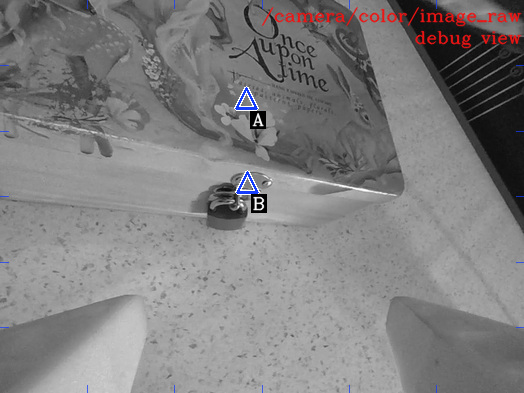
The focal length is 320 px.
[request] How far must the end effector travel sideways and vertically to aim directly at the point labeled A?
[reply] That's 1.1 centimetres to the left and 4.2 centimetres up.
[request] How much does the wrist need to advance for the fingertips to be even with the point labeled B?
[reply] 8.6 centimetres more.
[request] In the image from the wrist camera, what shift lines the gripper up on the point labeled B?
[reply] Roughly 1.0 centimetres to the left and 0.3 centimetres up.
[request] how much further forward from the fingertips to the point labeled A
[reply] Roughly 10.9 centimetres.
